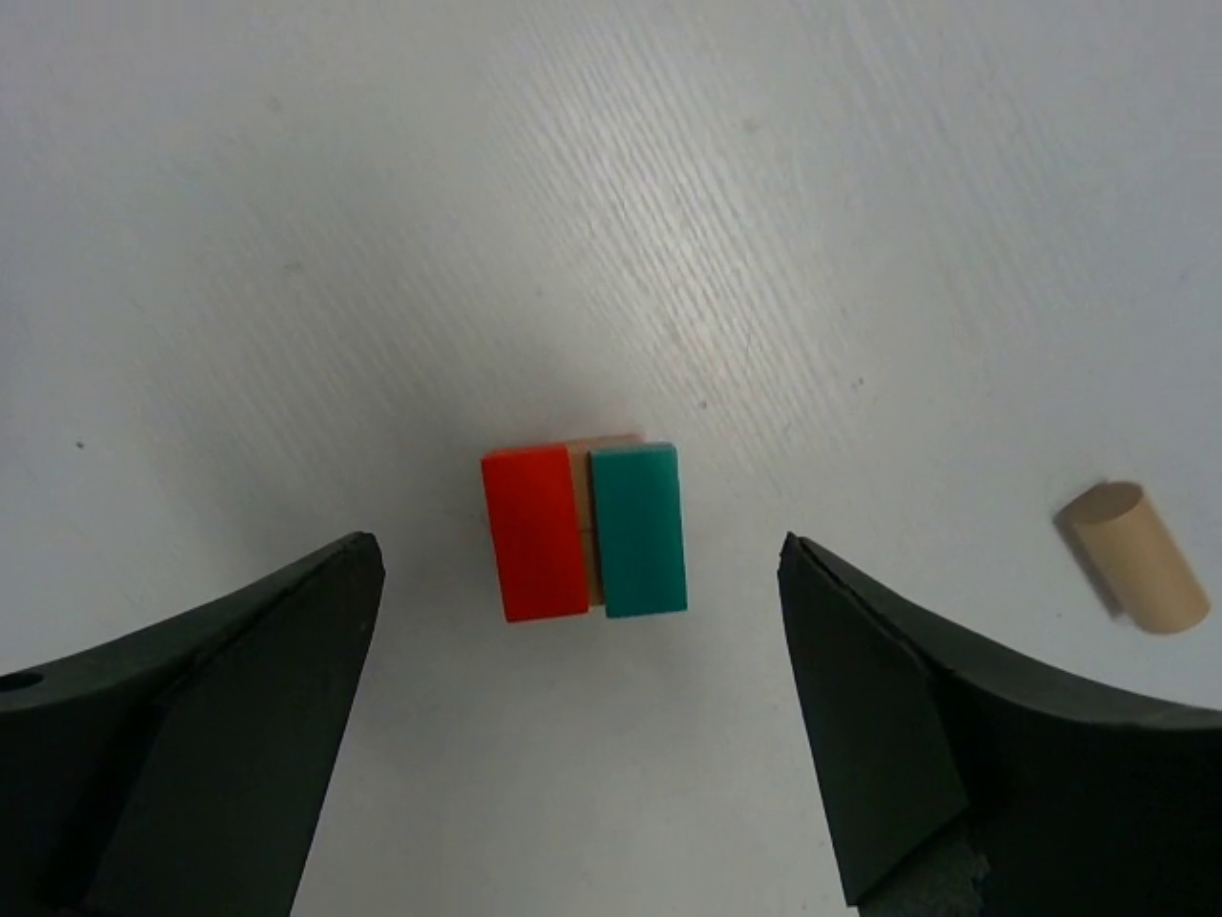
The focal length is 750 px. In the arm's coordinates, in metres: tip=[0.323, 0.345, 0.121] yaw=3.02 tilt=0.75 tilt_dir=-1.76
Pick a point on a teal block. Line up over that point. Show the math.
Teal block: at (638, 520)
Going straight down, the gripper lands at: (574, 495)
Offset right in the image ≈ 0.019 m
Offset up in the image ≈ -0.008 m
Image right, in the arm's axes = (cos(yaw), sin(yaw)) = (cos(3.02), sin(3.02)) = (-0.993, 0.121)
Image up, in the arm's axes = (-sin(yaw), cos(yaw)) = (-0.121, -0.993)
Move = offset right × image right + offset up × image up = 0.019 × (-0.993, 0.121) + (-0.008) × (-0.121, -0.993) = (-0.018, 0.010) m
Target = tip + move = (0.323, 0.345) + (-0.018, 0.010) = (0.305, 0.355) m
Distance to move = √((-0.018)² + 0.010²) = 0.021 m
Lined up before moving (within 0.02 m)? 0.021 ≥ 0.02, so no
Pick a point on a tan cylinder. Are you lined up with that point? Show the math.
Tan cylinder: at (1114, 520)
Going straight down, the gripper lands at: (574, 495)
Offset right in the image ≈ 0.178 m
Offset up in the image ≈ -0.011 m
Image right, in the arm's axes = (cos(yaw), sin(yaw)) = (cos(3.02), sin(3.02)) = (-0.993, 0.121)
Image up, in the arm's axes = (-sin(yaw), cos(yaw)) = (-0.121, -0.993)
Move = offset right × image right + offset up × image up = 0.178 × (-0.993, 0.121) + (-0.011) × (-0.121, -0.993) = (-0.175, 0.032) m
Target = tip + move = (0.323, 0.345) + (-0.175, 0.032) = (0.148, 0.377) m
Distance to move = √((-0.175)² + 0.032²) = 0.178 m
Lined up (within 0.02 m)? 0.178 ≥ 0.02, so no
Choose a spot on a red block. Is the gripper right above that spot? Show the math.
Red block: at (527, 482)
Going straight down, the gripper lands at: (574, 495)
Offset right in the image ≈ -0.014 m
Offset up in the image ≈ 0.003 m
Image right, in the arm's axes = (cos(yaw), sin(yaw)) = (cos(3.02), sin(3.02)) = (-0.993, 0.121)
Image up, in the arm's axes = (-sin(yaw), cos(yaw)) = (-0.121, -0.993)
Move = offset right × image right + offset up × image up = -0.014 × (-0.993, 0.121) + 0.003 × (-0.121, -0.993) = (0.014, -0.005) m
Target = tip + move = (0.323, 0.345) + (0.014, -0.005) = (0.337, 0.340) m
Distance to move = √(0.014² + (-0.005)²) = 0.015 m
Lined up (within 0.02 m)? 0.015 < 0.02, so yes
